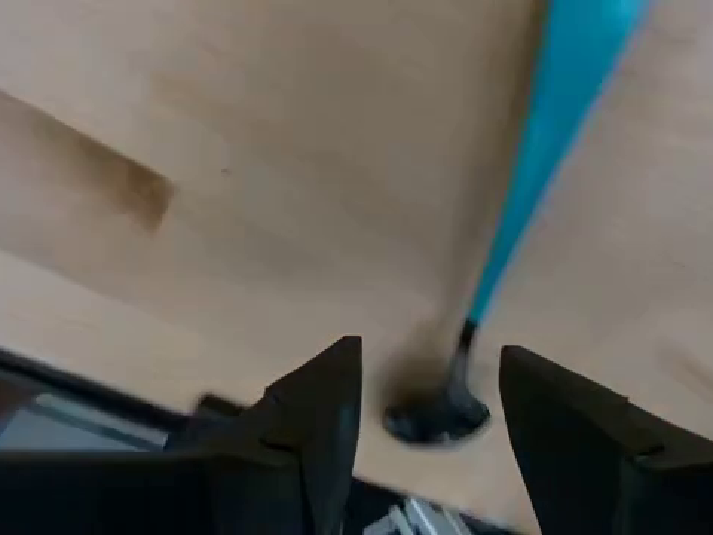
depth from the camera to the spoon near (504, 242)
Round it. 12cm
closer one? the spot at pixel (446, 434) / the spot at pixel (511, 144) The spot at pixel (511, 144)
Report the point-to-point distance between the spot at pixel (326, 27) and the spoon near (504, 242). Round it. 6cm
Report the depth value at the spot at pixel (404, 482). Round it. 20cm
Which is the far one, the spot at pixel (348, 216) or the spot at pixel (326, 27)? The spot at pixel (348, 216)
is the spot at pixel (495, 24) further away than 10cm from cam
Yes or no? No
